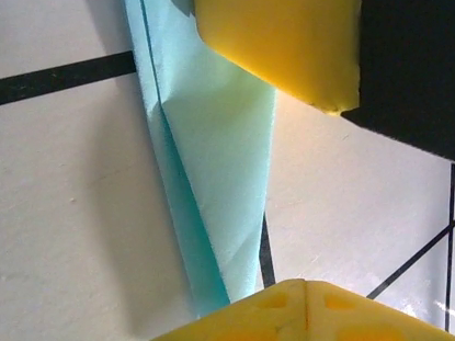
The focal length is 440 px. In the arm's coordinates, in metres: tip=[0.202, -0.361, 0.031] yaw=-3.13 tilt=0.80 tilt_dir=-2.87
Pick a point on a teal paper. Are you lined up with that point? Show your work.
Teal paper: at (209, 111)
Spot straight below the gripper: (239, 264)
Offset right in the image ≈ -0.007 m
Offset up in the image ≈ 0.040 m
Image right, in the arm's axes = (cos(yaw), sin(yaw)) = (cos(-3.13), sin(-3.13)) = (-1.000, -0.012)
Image up, in the arm's axes = (-sin(yaw), cos(yaw)) = (0.012, -1.000)
Move = offset right × image right + offset up × image up = -0.007 × (-1.000, -0.012) + 0.040 × (0.012, -1.000) = (0.007, -0.040) m
New position = tip + move = (0.202, -0.361) + (0.007, -0.040) = (0.209, -0.401) m
Distance to move = √(0.007² + (-0.040)²) = 0.041 m
Lined up (within 0.02 m)? 0.041 ≥ 0.02, so no
